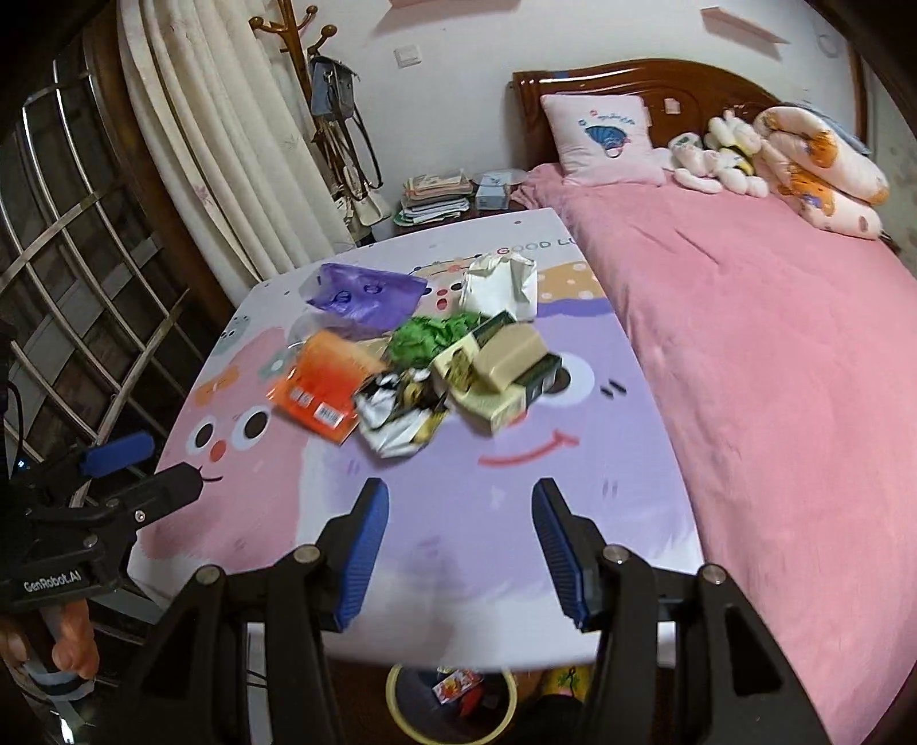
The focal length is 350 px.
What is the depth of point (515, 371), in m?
0.281
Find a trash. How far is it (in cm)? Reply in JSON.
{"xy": [498, 280], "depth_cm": 36.0}
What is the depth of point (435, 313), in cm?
42.6
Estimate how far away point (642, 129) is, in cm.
82.8
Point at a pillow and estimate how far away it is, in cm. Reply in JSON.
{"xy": [603, 143], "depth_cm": 84.1}
